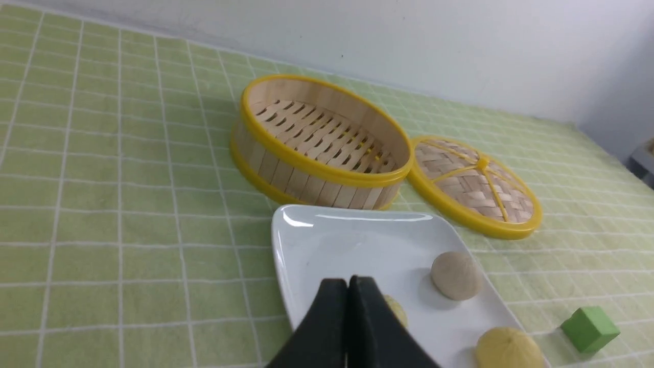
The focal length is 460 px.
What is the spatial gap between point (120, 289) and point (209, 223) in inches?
4.39

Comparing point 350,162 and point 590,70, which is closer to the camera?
point 350,162

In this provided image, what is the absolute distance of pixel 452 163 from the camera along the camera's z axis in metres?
0.685

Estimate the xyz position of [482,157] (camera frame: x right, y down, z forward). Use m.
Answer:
(0.229, -0.049, 0.697)

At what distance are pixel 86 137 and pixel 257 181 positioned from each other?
18.2cm

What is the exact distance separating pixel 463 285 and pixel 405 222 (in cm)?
10.6

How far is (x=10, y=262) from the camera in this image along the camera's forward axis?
0.342 meters

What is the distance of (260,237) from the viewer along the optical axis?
46.1 centimetres

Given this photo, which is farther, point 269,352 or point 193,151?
point 193,151

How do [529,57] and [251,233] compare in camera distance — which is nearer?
[251,233]

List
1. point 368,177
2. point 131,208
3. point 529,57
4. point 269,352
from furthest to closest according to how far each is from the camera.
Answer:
point 529,57 → point 368,177 → point 131,208 → point 269,352

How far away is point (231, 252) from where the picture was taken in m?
0.430

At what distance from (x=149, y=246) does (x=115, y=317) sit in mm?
78

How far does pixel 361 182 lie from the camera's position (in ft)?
1.641

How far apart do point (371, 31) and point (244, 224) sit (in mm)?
544

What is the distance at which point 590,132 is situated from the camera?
1.238 m

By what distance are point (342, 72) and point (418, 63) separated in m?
0.162

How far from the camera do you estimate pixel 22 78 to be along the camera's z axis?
528 millimetres

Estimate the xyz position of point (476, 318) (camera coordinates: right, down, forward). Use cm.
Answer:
(15.0, 13.2, 47.6)

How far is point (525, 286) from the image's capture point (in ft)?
1.862

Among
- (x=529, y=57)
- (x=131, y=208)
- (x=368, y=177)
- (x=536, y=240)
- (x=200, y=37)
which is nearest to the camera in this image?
(x=131, y=208)

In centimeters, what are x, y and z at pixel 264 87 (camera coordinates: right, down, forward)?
(-8.6, -13.4, 60.3)

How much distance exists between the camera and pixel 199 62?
2.400 feet
